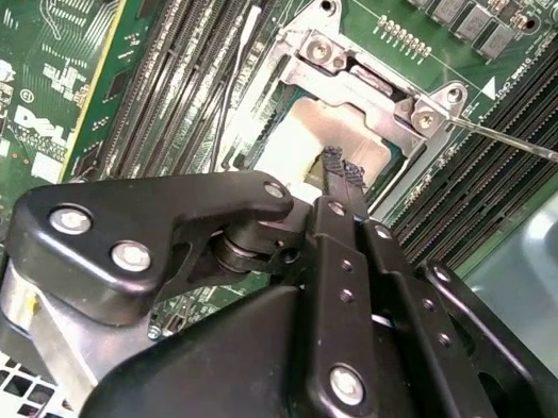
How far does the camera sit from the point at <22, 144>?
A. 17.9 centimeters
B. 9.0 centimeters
A.
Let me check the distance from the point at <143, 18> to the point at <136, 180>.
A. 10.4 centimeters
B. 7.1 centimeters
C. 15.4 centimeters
B.
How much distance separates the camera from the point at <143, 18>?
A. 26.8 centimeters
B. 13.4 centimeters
B.
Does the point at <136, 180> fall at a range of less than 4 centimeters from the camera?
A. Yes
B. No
B.
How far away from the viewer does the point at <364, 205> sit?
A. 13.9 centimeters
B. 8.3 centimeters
A.
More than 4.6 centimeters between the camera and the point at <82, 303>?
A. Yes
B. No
A.
